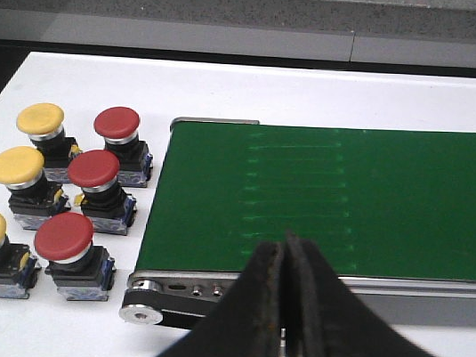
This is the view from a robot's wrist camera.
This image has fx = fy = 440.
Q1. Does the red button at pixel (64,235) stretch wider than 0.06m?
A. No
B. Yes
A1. A

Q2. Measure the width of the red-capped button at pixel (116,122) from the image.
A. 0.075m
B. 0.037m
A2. B

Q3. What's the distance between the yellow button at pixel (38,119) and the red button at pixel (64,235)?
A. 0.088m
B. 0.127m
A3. B

